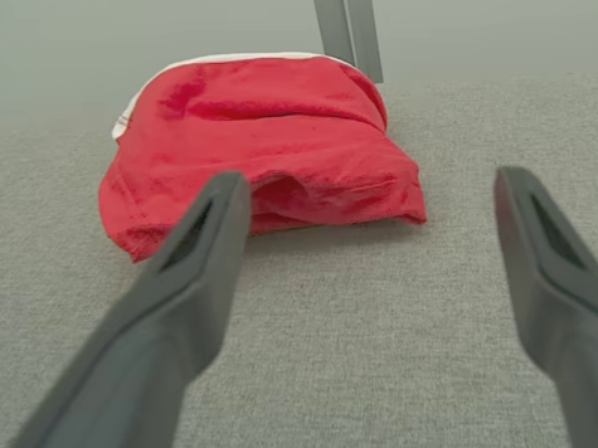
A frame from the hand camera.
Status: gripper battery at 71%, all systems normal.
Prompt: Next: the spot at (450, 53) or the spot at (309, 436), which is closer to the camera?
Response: the spot at (309, 436)

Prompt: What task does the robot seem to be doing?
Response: It seems to be handling or folding a piece of red cloth.

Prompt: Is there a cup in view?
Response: No, there isn't

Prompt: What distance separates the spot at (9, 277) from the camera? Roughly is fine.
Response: approximately 0.37 metres

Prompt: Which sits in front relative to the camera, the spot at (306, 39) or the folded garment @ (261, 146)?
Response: the folded garment @ (261, 146)

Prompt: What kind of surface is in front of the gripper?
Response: A plain grey, fabric-like surface

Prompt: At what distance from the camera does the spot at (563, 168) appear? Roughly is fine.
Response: approximately 0.34 metres

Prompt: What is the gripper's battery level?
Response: 71%

